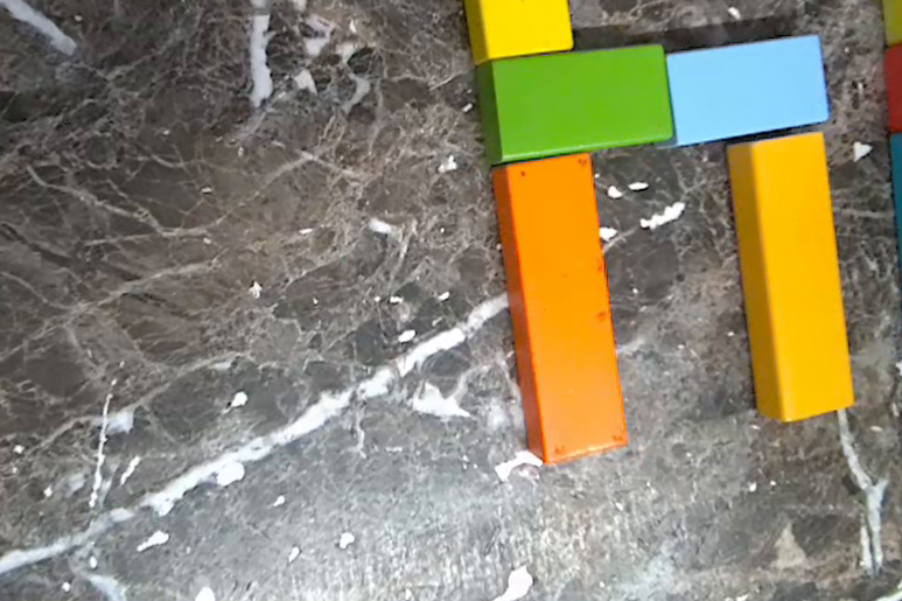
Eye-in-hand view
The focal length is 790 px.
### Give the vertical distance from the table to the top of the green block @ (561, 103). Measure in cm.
1.5 centimeters

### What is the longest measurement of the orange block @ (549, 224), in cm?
8.8 centimeters

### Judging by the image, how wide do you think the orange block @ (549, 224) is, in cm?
3.2 centimeters

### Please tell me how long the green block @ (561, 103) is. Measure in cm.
6.4 centimeters

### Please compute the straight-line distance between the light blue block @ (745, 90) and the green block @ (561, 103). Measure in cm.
6.7 centimeters

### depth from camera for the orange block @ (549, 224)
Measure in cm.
24.6 centimeters

